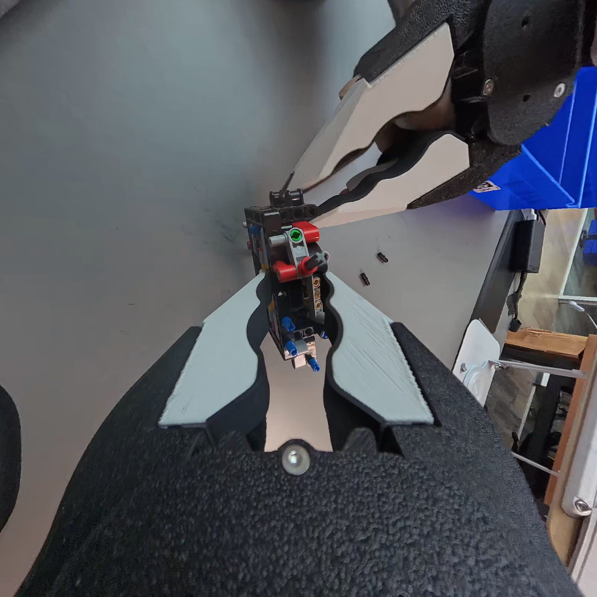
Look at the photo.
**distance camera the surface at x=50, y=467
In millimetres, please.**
157

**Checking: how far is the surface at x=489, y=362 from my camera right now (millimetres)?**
485

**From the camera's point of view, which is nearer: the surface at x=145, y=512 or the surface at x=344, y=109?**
surface at x=145, y=512

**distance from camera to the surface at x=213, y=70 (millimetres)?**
184

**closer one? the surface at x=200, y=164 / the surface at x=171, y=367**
surface at x=171, y=367

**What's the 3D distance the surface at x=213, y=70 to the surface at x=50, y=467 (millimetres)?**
290

